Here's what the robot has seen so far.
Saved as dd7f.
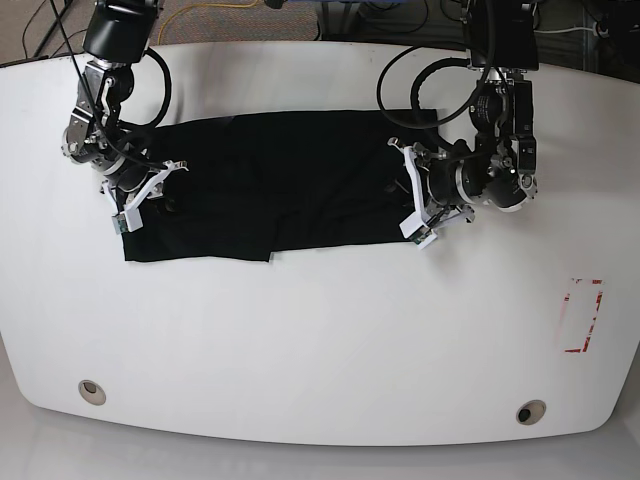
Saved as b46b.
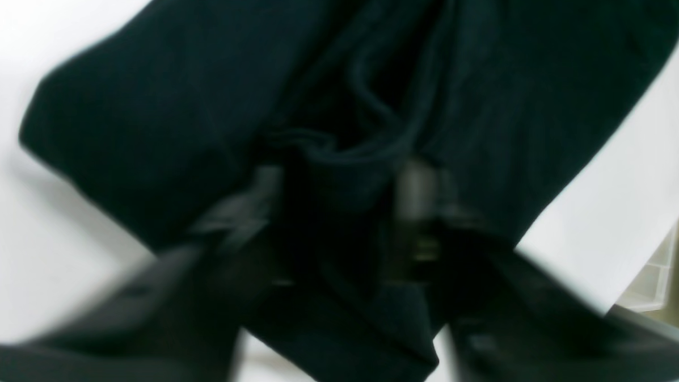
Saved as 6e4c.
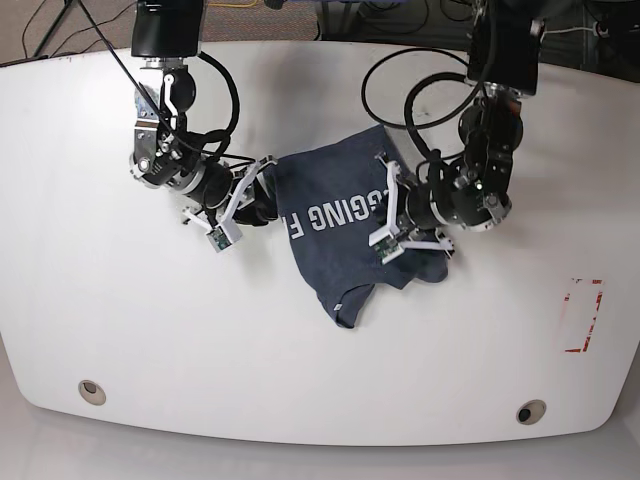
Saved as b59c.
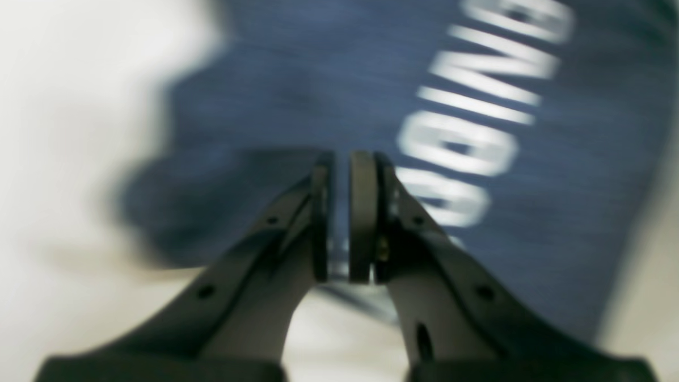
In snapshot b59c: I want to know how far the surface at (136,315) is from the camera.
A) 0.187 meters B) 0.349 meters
A
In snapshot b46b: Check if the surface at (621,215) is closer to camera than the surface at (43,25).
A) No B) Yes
A
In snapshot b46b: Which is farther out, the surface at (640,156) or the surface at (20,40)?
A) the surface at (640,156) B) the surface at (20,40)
A
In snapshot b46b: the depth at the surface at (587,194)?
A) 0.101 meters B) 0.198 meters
B
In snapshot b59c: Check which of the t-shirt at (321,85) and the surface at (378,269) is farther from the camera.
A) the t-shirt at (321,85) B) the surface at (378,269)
A
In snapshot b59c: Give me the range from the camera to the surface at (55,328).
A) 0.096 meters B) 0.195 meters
B
